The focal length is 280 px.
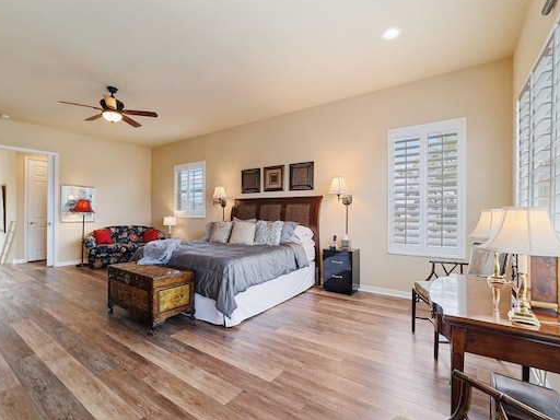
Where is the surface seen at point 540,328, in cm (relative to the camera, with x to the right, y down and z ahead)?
(111, 51, 122)

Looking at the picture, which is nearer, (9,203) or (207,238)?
(207,238)

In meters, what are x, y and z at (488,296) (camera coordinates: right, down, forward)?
(1.26, 0.53, 1.73)

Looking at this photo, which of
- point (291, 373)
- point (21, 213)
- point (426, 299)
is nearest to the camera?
point (291, 373)

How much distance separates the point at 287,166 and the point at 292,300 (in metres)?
2.46

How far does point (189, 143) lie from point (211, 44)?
413cm

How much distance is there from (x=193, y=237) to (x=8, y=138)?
13.7ft

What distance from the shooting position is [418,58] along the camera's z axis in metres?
3.44

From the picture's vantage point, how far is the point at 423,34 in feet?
9.79

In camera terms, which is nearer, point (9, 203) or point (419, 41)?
point (419, 41)

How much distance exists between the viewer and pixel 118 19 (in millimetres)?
2592

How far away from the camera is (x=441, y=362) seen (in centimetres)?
233

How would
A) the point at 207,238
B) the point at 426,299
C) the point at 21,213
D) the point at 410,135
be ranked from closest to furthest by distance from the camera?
1. the point at 426,299
2. the point at 410,135
3. the point at 207,238
4. the point at 21,213

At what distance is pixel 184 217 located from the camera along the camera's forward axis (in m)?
6.93

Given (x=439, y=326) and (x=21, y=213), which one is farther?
(x=21, y=213)

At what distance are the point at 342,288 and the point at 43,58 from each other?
4900mm

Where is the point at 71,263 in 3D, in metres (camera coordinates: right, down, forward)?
(-4.88, 1.25, 6.15)

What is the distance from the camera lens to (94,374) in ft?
6.61

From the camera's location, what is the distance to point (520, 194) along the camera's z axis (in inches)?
118

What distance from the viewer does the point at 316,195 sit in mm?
4881

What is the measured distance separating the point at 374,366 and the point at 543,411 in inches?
47.5

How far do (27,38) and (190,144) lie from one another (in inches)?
158

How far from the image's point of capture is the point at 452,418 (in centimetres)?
99
